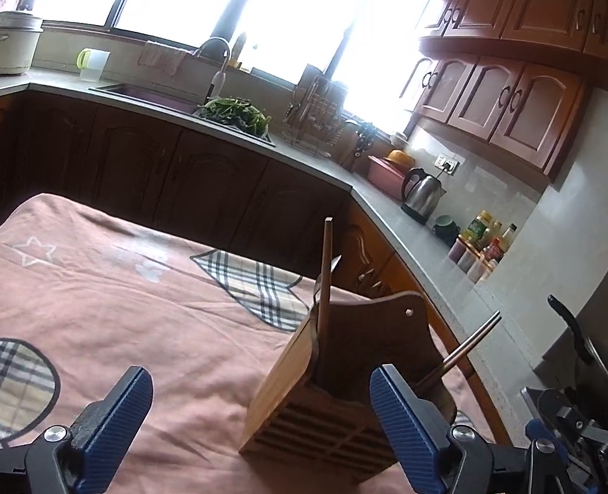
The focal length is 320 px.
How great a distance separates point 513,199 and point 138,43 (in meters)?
1.91

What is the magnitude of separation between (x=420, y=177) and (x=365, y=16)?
1.12 m

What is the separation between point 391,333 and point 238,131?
112.0 cm

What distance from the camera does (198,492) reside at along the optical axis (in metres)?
0.19

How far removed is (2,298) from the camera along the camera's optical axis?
0.713ft

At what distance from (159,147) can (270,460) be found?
1140 millimetres

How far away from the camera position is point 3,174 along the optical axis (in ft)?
2.81

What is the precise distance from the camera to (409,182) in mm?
1486

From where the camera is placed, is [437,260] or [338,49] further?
[338,49]

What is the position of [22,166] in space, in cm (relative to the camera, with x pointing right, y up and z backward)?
(-115.8, 39.1, -94.0)

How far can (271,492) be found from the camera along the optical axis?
0.22 m

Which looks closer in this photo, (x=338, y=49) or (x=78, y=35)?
(x=78, y=35)

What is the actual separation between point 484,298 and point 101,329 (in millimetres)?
1031

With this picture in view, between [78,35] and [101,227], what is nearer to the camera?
[101,227]

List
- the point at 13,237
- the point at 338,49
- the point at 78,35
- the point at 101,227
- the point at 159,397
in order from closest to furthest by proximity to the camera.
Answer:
the point at 159,397, the point at 13,237, the point at 101,227, the point at 78,35, the point at 338,49

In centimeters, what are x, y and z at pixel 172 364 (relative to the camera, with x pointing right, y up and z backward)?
(-12.9, -11.6, -28.5)

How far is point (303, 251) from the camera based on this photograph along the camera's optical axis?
1436mm

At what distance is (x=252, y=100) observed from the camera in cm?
155.3

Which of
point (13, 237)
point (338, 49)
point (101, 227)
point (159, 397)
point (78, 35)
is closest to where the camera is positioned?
point (159, 397)

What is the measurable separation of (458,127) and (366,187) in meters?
0.52

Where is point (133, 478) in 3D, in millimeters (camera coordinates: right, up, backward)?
(-123, -172, -170)

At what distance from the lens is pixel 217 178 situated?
1206mm

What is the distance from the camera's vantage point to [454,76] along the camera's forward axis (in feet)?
4.22
